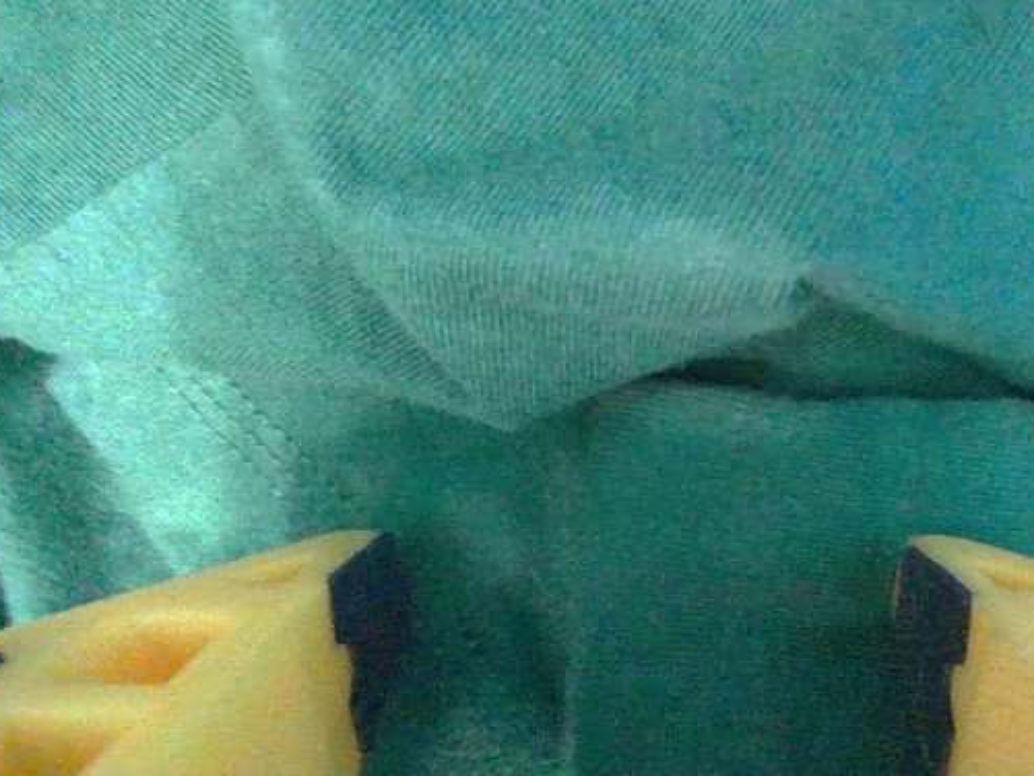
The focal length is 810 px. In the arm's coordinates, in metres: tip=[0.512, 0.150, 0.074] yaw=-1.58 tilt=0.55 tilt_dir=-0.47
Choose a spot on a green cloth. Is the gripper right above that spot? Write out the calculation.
Green cloth: at (657, 203)
Spot straight below the gripper: (642, 574)
Gap right in the image ≈ -0.006 m
Gap up in the image ≈ 0.040 m
Image right, in the arm's axes = (cos(yaw), sin(yaw)) = (cos(-1.58), sin(-1.58)) = (-0.009, -1.000)
Image up, in the arm's axes = (-sin(yaw), cos(yaw)) = (1.000, -0.009)
Move = gap right × image right + gap up × image up = -0.006 × (-0.009, -1.000) + 0.040 × (1.000, -0.009) = (0.040, 0.006) m
New position = tip + move = (0.512, 0.150) + (0.040, 0.006) = (0.552, 0.156) m
Distance to move = √(0.040² + 0.006²) = 0.040 m
Lined up (within 0.02 m)? 0.040 ≥ 0.02, so no
